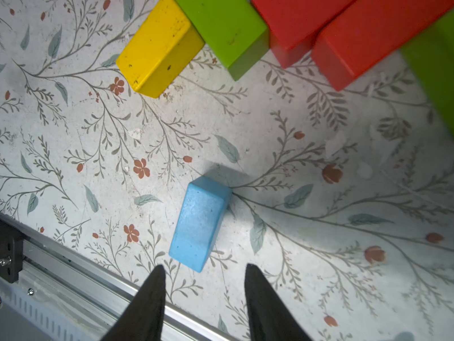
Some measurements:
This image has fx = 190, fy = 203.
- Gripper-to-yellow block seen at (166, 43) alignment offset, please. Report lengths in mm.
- left: 29 millimetres and up: 100 millimetres
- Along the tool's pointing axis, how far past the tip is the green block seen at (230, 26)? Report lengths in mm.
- 73 millimetres
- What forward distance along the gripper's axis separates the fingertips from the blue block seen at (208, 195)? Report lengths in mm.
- 45 millimetres
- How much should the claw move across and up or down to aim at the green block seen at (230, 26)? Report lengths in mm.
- right: 12 millimetres and up: 107 millimetres
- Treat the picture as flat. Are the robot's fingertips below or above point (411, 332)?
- above
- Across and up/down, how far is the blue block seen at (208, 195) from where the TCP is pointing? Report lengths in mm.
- left: 1 millimetre and up: 14 millimetres
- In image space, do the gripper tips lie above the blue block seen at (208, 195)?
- no
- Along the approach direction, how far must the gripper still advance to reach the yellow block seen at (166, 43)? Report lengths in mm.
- 86 millimetres
